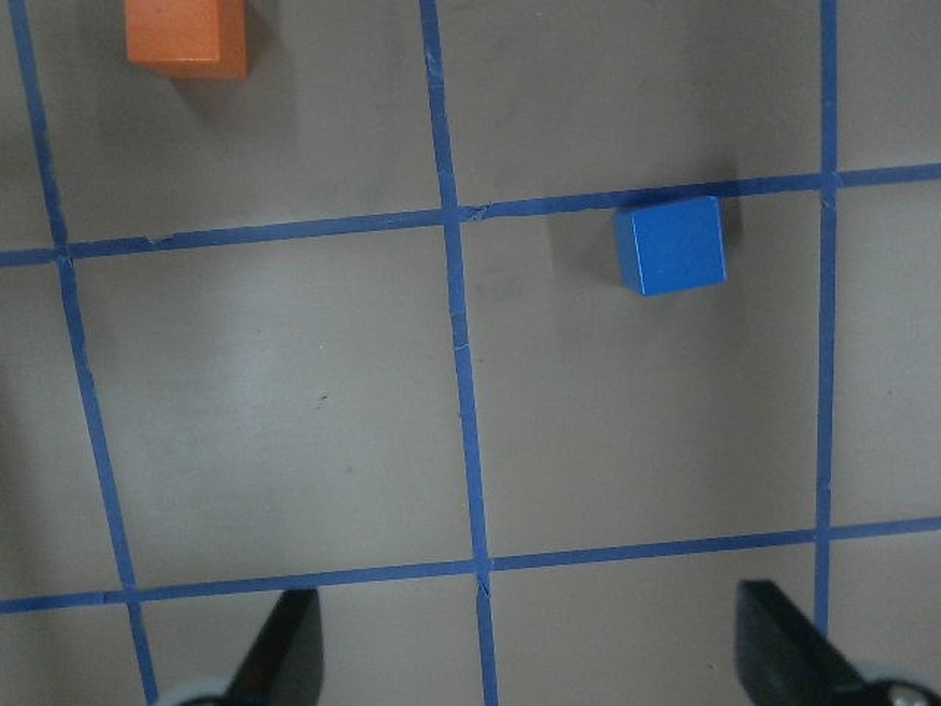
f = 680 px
Q1. In image terms, is the blue block left of the end effector?
A1. No.

Q2. For pointing straight at the blue block, is the needed shift up or down in the camera frame?
A2. Shift up.

Q3. How far forward until the jaws are level with the blue block (m)? A rough figure will do.
A3. I'd say 0.24 m.

